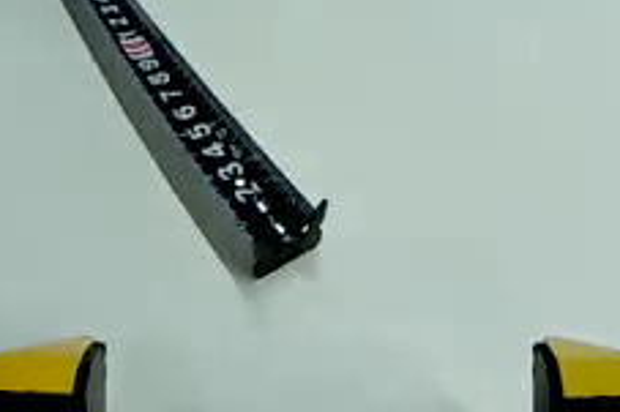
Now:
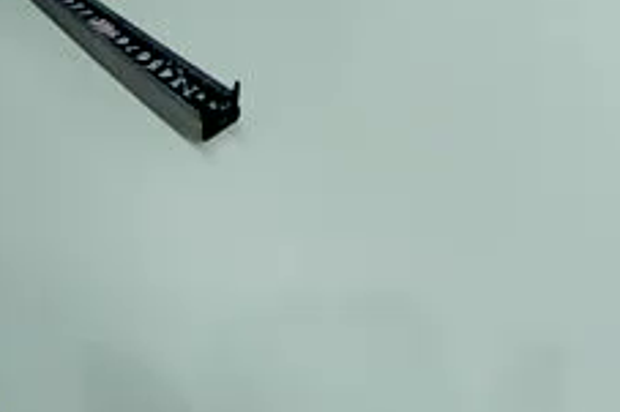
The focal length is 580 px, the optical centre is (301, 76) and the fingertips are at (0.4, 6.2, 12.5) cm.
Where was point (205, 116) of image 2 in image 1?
[261, 245]
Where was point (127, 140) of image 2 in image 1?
[145, 235]
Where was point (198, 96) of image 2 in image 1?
[257, 205]
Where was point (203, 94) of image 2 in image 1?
[266, 202]
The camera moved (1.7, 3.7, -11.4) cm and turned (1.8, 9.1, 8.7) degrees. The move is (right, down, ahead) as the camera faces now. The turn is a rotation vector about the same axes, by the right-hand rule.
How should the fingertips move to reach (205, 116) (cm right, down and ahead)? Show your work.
Same point in image 1: (261, 245)
Lens distortion: small
Corrected for the turn = (261, 245) rotated by (-1.8, -9.1, -8.7) degrees = (195, 280)
Disparity in y = 280 - 116 = 164 px
Pixels from centre = 280 - 76 = 204 px
Depth = (focal length * move down - pixels from centre * move ahead) / disparity = (580 * 3.7 - 204 * (-11.4)) / 164 = (2146 - (-2325.6)) / 164 = 4471.6 / 164 = 27.3 cm
Right of the camera = (x - centre x) * depth / focal length = (205 - 301) * 27.3 / 580 = -4.5 cm
Down from the camera = (y - centre y) * depth / focal length = (116 - 76) * 27.3 / 580 = 1.9 cm
From the fingertips = (right, down, depth) - fingertips = (-4.5, 1.9, 27.3) - (0.4, 6.2, 12.5) = (-4.9, -4.3, 14.8) cm
Between the fingers? no
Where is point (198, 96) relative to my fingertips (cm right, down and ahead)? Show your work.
Same point in image 1: (257, 205)
Lens distortion: small
Corrected for the turn = (257, 205) rotated by (-1.8, -9.1, -8.7) degrees = (184, 240)
Disparity in y = 240 - 96 = 144 px
Pixels from centre = 240 - 76 = 164 px
Depth = (focal length * move down - pixels from centre * move ahead) / disparity = (580 * 3.7 - 164 * (-11.4)) / 144 = (2146 - (-1869.6)) / 144 = 4015.6 / 144 = 27.9 cm
Right of the camera = (x - centre x) * depth / focal length = (198 - 301) * 27.9 / 580 = -5.0 cm
Down from the camera = (y - centre y) * depth / focal length = (96 - 76) * 27.9 / 580 = 1.0 cm
From the fingertips = (right, down, depth) - fingertips = (-5.0, 1.0, 27.9) - (0.4, 6.2, 12.5) = (-5.4, -5.2, 15.4) cm
Between the fingers? no
